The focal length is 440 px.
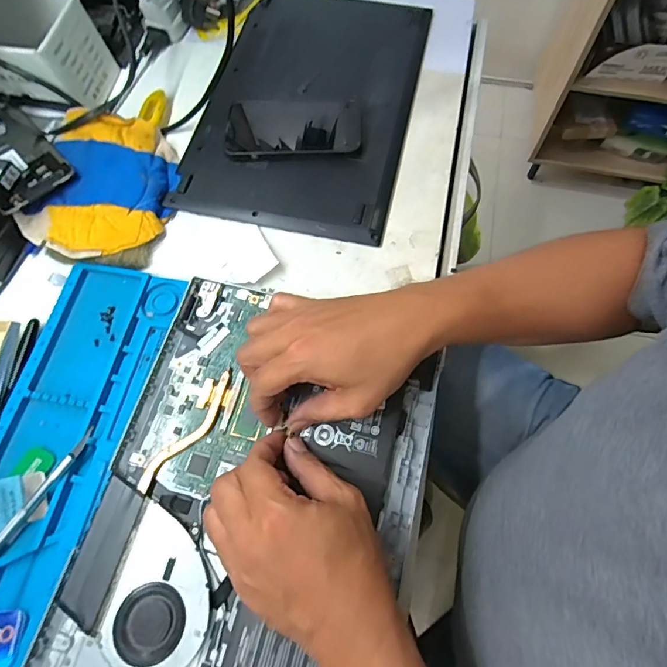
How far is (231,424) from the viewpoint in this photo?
0.387m

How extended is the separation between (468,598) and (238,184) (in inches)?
17.17

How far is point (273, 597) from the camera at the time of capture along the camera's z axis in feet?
0.958

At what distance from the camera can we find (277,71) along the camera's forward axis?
532 mm

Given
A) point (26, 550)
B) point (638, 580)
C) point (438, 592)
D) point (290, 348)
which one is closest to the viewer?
point (638, 580)

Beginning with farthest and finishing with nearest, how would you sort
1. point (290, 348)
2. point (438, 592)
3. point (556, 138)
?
point (556, 138) → point (438, 592) → point (290, 348)

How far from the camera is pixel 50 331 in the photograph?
441 mm

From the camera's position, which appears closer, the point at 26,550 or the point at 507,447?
the point at 26,550

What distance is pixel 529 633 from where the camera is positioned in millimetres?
283

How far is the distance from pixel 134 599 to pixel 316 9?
673 millimetres

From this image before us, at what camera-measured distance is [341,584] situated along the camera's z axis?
0.280m

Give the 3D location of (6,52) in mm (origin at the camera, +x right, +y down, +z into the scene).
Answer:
(-322, -280, 445)

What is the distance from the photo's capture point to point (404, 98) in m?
0.497

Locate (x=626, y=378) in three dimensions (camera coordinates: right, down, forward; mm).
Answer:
(192, 29, 277)

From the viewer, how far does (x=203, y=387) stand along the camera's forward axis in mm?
396

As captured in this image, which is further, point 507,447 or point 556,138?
point 556,138

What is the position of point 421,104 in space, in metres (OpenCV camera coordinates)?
(0.105, -0.272, 0.493)

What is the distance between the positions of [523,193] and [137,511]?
131.9cm

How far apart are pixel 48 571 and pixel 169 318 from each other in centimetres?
21.4

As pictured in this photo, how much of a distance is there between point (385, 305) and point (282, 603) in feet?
0.645

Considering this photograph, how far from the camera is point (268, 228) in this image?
0.462 metres

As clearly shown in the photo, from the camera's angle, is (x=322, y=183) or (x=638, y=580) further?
(x=322, y=183)

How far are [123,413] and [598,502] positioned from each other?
37.2 cm
